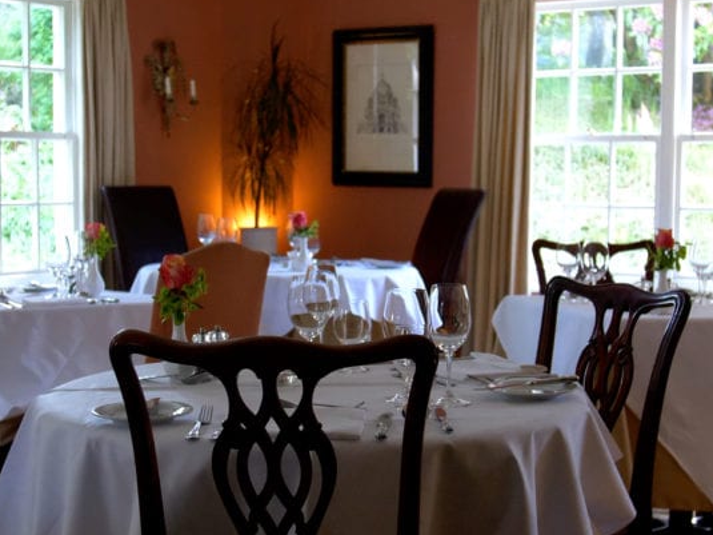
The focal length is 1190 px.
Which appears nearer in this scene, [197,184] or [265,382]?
[265,382]

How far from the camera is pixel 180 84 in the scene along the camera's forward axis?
7.29 meters

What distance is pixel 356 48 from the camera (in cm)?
744

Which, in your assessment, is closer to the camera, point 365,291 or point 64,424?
point 64,424

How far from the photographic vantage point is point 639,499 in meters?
2.81

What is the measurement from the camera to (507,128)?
6.88 metres

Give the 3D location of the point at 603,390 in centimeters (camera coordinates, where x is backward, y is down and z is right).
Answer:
(-293, 30, 61)

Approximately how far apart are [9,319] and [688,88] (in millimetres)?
4170

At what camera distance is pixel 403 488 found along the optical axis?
77.8 inches

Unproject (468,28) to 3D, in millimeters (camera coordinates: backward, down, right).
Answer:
(-7086, -1413, 663)

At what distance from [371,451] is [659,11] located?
5125 mm

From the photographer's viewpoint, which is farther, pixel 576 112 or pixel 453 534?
pixel 576 112

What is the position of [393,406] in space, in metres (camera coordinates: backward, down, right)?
(-2.49, 0.29, 0.08)

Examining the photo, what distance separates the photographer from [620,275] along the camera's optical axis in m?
6.93

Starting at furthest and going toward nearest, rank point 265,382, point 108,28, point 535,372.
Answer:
point 108,28 > point 535,372 > point 265,382

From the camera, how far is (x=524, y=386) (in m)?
2.58

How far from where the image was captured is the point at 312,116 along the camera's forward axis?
25.0ft

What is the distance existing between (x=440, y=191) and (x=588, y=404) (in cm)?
428

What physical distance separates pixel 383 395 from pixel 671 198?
176 inches

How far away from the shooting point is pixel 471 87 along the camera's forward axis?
23.3 feet

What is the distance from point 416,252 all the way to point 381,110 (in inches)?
44.3

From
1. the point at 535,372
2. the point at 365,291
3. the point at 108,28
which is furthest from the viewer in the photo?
the point at 108,28

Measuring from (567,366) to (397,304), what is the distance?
198cm
